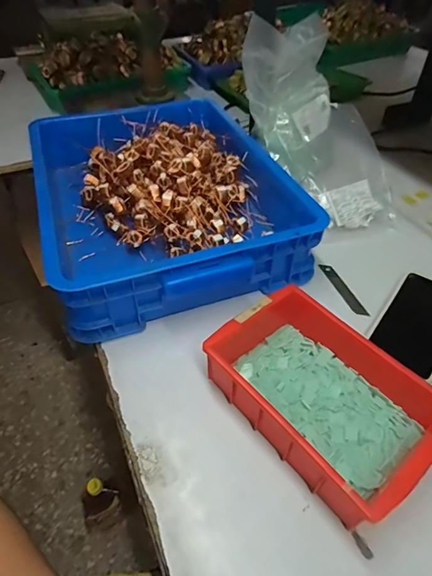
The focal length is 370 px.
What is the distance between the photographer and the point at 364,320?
46.5 centimetres

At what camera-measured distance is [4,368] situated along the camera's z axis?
3.997 feet

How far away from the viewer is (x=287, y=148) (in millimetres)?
594

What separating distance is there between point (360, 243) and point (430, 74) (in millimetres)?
510

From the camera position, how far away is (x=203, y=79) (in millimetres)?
996

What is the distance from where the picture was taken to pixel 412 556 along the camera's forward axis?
0.976 feet

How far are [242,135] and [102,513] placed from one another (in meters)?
0.831

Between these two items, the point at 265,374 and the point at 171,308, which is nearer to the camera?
the point at 265,374

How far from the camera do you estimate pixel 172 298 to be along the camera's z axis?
16.87 inches

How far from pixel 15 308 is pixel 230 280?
1.230 m

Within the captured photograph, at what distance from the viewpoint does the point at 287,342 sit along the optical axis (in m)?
0.424

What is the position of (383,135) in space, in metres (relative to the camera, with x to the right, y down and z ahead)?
(0.357, -0.325, 0.795)

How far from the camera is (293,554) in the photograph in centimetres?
29.7

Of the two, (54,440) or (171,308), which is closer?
(171,308)

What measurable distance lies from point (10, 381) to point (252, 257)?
107.9 centimetres

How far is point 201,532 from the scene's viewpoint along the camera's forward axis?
1.010 ft

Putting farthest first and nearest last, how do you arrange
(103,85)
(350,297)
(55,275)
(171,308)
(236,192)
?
(103,85)
(236,192)
(350,297)
(171,308)
(55,275)

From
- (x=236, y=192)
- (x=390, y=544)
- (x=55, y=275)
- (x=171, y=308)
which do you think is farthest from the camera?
(x=236, y=192)

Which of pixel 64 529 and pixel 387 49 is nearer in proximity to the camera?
pixel 64 529

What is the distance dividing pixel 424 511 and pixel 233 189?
44.2cm

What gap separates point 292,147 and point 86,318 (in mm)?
410

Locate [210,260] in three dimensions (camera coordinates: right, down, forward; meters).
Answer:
(-0.006, -0.030, 0.408)

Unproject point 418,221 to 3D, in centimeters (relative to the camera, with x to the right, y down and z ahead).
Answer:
(31.9, -10.5, 59.1)
